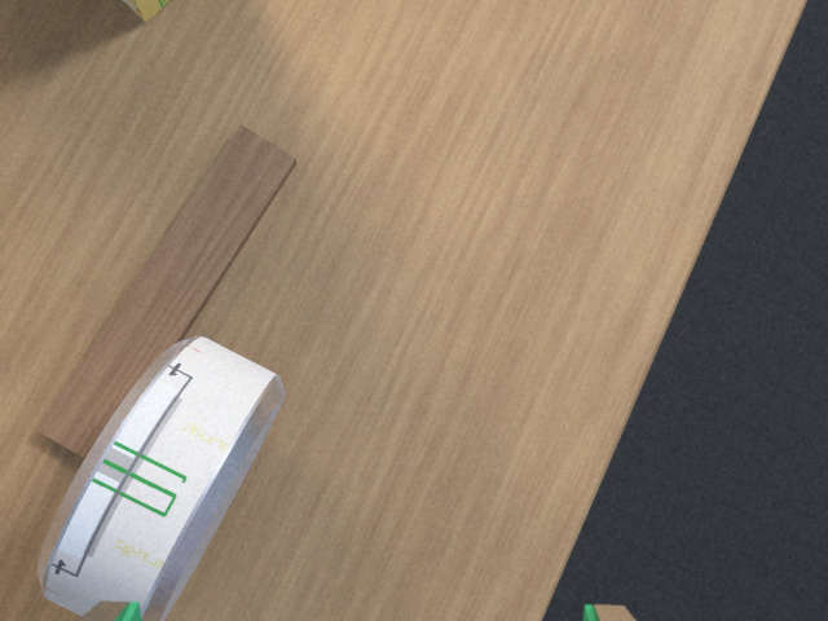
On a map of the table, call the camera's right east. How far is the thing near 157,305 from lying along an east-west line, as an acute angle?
59 degrees.
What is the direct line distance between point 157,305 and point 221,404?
3.2 inches.
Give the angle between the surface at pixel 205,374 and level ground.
54 degrees.
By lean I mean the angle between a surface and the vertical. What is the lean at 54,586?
42 degrees.
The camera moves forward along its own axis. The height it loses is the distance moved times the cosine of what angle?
9 degrees.
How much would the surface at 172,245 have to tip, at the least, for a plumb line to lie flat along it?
90 degrees.
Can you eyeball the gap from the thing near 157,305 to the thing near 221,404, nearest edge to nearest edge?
0.4 inches.
